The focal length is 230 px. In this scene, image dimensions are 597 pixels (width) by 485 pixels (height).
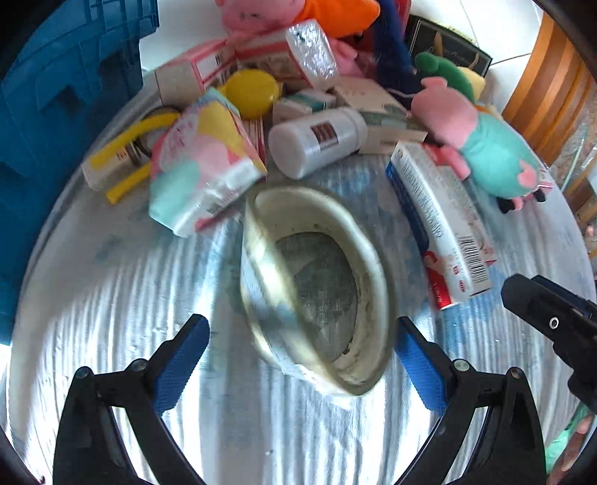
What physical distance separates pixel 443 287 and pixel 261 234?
0.127 meters

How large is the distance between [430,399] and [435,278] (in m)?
0.102

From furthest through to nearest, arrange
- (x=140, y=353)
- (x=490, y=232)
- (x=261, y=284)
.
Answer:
(x=490, y=232)
(x=140, y=353)
(x=261, y=284)

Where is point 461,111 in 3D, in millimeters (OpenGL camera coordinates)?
(173, 148, -161)

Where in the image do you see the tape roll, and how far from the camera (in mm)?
(317,284), 144 mm

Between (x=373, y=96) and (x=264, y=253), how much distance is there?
0.241 metres

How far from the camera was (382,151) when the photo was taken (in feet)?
0.674

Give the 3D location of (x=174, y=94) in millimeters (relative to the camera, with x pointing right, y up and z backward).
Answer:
(-122, 154, -160)

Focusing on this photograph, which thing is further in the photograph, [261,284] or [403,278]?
[403,278]

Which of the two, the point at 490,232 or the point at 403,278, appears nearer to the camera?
the point at 403,278

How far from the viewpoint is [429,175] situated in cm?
14.7

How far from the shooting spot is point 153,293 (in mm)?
133

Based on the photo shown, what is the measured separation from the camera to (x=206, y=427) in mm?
98

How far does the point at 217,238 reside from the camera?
155mm

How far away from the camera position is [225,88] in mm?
166

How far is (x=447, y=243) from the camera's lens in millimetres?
129

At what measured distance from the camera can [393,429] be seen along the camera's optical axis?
0.337ft

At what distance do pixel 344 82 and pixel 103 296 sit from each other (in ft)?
1.107

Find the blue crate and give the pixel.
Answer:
(56, 122)
